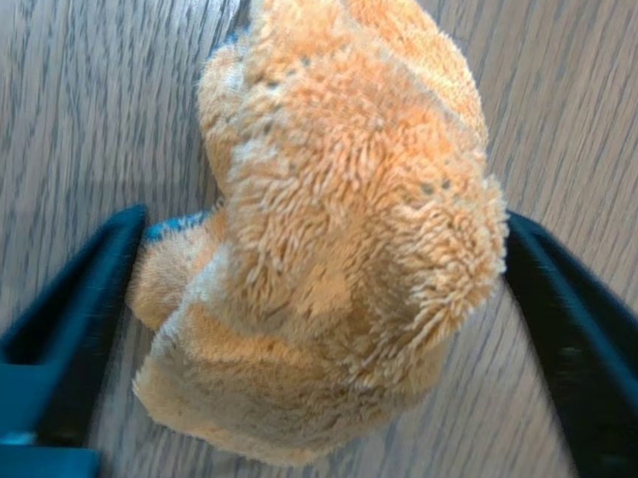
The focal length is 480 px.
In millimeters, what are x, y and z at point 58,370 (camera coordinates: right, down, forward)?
(-39, 20, 68)

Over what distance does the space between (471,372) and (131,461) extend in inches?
5.19

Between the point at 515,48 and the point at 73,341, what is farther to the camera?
the point at 515,48

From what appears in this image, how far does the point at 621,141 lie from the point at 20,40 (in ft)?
0.67

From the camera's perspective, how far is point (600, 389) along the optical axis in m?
0.08

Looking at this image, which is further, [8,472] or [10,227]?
[10,227]

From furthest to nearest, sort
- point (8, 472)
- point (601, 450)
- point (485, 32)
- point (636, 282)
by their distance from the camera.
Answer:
point (636, 282)
point (485, 32)
point (601, 450)
point (8, 472)

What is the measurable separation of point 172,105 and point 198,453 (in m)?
0.12

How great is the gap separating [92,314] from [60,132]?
76 millimetres

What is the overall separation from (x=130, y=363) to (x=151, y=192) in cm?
5.8

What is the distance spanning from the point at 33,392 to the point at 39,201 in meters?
0.09

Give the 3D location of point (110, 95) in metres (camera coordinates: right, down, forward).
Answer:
(-0.060, -0.041, 0.134)

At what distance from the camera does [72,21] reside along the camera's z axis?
126 mm

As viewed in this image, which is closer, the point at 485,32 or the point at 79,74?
the point at 79,74

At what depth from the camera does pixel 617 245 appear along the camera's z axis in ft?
0.65

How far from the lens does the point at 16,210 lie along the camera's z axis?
13.5 centimetres

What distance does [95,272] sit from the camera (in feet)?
0.29

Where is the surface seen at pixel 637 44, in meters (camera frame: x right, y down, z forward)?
(0.113, -0.070, 0.178)

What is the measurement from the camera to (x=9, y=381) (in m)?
0.07

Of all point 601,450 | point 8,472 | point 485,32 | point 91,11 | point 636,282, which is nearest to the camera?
point 8,472

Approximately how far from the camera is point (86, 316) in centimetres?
7.9

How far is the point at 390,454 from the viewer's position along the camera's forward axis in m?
0.19

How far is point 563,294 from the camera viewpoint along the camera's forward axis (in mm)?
93
